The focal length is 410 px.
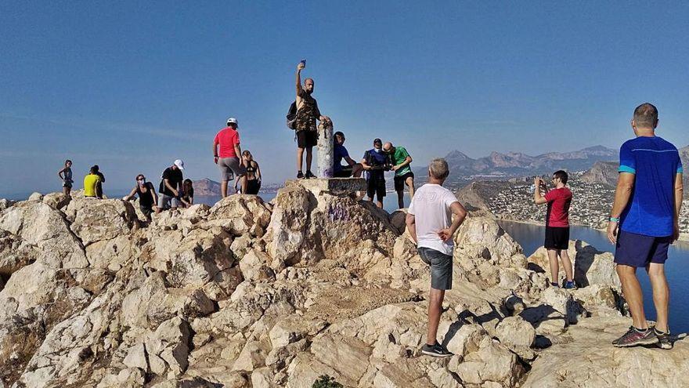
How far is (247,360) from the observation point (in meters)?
6.08

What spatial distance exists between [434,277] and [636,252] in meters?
2.32

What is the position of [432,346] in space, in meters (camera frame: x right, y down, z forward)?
(1.18, 2.04, 5.44)

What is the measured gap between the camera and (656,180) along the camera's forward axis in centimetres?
464

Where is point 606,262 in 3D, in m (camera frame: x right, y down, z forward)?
(6.86, 1.81, 10.66)

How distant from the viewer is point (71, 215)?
10.8 meters

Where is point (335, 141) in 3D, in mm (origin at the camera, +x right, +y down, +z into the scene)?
(-245, -1428, 11070)

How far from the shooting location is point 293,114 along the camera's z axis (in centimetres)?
1005

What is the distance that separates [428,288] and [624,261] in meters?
3.65

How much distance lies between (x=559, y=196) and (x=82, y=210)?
11786 millimetres

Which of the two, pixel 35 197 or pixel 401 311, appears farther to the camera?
pixel 35 197

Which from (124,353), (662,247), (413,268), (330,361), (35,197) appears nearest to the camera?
(662,247)

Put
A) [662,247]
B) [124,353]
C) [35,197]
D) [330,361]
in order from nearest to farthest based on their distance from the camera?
[662,247] → [330,361] → [124,353] → [35,197]

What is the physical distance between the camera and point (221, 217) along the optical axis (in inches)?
387

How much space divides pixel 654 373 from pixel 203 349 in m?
6.33

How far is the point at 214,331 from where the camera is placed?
7207 mm

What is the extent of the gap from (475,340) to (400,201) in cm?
682

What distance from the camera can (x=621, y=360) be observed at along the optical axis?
4797 millimetres

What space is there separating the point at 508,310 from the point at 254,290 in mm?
4821

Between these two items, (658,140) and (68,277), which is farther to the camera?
(68,277)

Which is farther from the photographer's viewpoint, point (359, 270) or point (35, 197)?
point (35, 197)

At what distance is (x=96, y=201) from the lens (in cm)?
1082

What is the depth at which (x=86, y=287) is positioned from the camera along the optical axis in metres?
9.26
